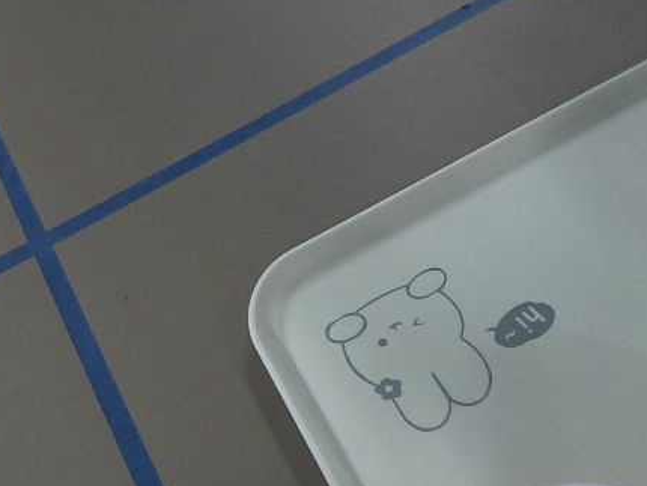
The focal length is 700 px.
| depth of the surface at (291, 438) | 0.272 meters |
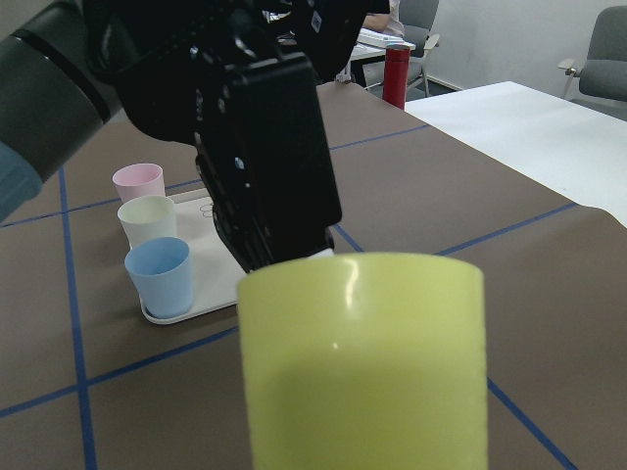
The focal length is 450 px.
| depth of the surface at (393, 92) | 1.239 meters |
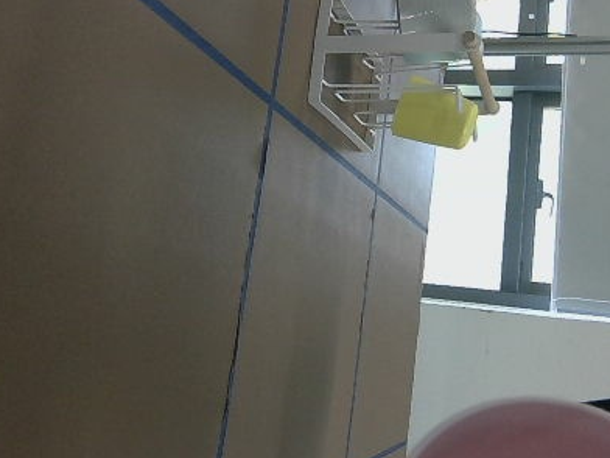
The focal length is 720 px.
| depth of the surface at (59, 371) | 0.443 meters |
